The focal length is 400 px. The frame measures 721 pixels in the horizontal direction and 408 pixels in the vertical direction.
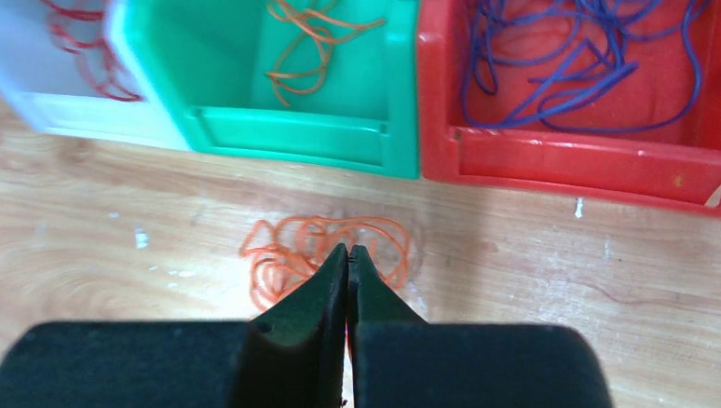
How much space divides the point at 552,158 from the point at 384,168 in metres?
0.067

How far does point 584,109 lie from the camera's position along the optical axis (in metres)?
0.178

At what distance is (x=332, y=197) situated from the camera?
218 mm

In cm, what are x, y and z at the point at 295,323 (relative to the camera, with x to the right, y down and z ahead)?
(-1.2, 2.3, 7.7)

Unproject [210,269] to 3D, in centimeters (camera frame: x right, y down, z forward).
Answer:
(-8.9, 3.9, 24.0)

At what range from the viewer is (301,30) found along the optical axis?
22.4 centimetres

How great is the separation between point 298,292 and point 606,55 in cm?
17.1

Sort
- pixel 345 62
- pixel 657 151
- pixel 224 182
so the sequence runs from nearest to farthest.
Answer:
pixel 657 151 → pixel 345 62 → pixel 224 182

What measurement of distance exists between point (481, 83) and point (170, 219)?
0.198 metres

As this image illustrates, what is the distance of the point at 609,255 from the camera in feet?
0.574

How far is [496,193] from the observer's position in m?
0.191

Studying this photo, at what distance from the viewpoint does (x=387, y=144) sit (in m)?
0.163

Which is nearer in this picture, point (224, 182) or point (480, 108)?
point (480, 108)

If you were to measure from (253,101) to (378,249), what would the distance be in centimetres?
11.1

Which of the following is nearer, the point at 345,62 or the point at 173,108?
the point at 173,108

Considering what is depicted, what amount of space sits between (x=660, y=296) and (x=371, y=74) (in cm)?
17.0

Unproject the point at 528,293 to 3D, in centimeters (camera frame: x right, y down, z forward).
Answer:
(7.8, 4.2, 18.5)

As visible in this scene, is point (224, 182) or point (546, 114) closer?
point (546, 114)

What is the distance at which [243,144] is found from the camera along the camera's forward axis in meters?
0.194

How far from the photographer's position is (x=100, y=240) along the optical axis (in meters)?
0.270

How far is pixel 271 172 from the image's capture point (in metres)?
0.230

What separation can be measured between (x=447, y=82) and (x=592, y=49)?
9.0 cm

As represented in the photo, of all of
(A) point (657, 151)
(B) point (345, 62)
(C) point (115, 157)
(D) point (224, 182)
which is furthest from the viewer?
(C) point (115, 157)
